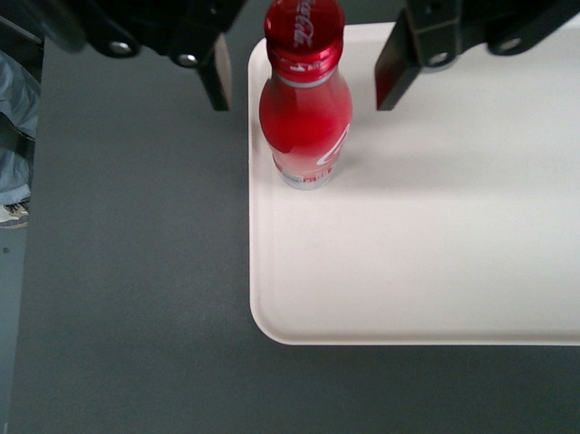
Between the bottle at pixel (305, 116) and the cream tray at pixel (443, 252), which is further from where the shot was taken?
The cream tray
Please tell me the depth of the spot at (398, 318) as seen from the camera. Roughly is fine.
28 cm
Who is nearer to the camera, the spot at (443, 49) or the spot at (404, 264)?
The spot at (443, 49)
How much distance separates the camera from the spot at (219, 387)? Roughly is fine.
29 cm
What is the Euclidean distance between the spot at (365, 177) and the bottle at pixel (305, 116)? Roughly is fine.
14 cm
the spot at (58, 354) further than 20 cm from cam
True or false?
True
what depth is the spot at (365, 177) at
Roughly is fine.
29 cm
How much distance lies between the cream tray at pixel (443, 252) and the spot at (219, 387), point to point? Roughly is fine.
22 cm
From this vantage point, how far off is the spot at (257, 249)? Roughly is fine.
30 cm
